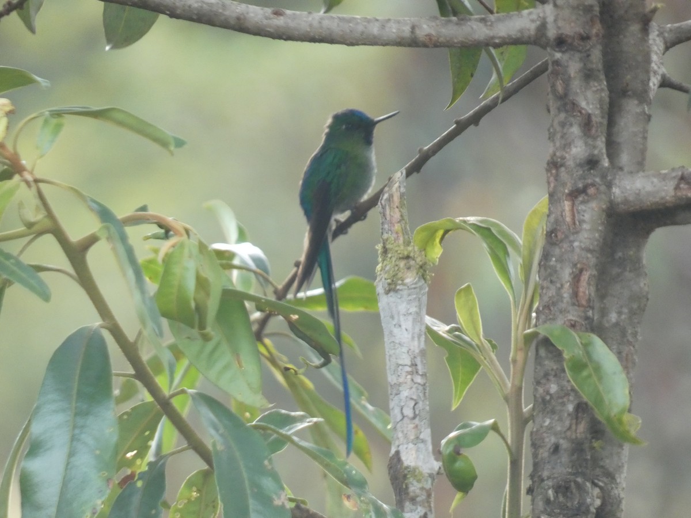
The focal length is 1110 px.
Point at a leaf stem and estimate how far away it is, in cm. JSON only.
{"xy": [121, 332], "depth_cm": 53.4}
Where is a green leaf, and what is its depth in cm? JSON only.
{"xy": [132, 276], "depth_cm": 49.7}
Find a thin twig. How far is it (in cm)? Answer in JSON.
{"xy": [416, 167], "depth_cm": 61.7}
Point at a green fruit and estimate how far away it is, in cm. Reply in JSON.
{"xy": [457, 465], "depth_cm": 52.4}
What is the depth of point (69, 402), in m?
0.514
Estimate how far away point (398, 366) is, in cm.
51.4
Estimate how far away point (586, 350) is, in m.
0.518
